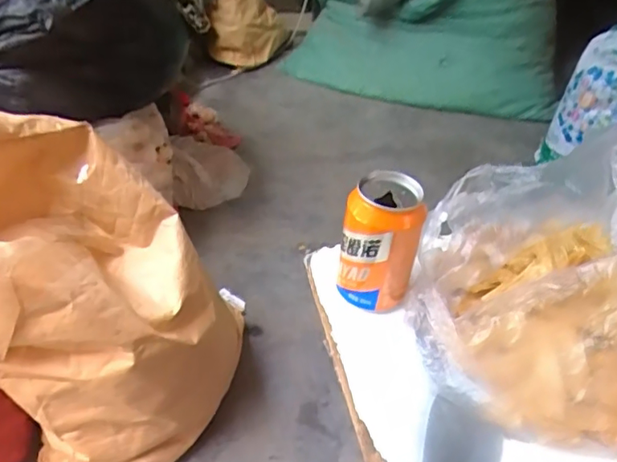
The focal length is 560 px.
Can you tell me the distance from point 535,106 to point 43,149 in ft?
7.090

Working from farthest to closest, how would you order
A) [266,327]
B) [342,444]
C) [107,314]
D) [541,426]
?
[266,327]
[342,444]
[107,314]
[541,426]

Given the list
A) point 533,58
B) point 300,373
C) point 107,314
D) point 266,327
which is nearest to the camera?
point 107,314

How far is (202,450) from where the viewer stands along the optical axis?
3.136ft

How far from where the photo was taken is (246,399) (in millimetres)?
1066

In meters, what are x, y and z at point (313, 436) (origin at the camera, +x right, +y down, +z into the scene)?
(0.009, 0.360, 0.984)

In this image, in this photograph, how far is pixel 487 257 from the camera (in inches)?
20.13

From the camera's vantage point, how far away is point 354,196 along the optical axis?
0.465 m

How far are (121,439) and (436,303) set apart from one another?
1.946 feet

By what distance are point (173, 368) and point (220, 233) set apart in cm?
72.1

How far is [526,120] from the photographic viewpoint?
92.79 inches

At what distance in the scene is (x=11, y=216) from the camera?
31.31 inches

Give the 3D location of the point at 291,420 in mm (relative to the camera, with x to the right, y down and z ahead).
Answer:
(-31, 342, 1013)

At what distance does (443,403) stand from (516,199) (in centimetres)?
20.8

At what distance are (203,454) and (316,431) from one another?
0.198 metres

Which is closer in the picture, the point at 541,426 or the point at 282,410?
the point at 541,426

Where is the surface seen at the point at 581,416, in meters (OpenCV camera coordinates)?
(0.194, 0.132, 0.400)

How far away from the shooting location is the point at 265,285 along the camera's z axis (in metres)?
1.374

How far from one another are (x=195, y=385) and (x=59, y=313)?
240mm

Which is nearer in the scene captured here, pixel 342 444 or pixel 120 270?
pixel 120 270

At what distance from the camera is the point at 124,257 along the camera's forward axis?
33.28 inches

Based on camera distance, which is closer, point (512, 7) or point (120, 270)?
point (120, 270)

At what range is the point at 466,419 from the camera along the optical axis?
1.403 ft
